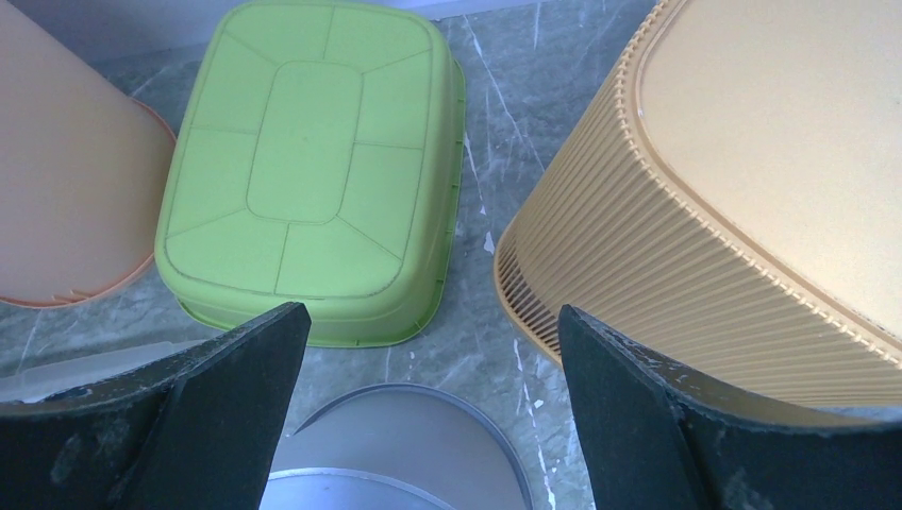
Right now, the green container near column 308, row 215 is 11 in from the gripper tips.
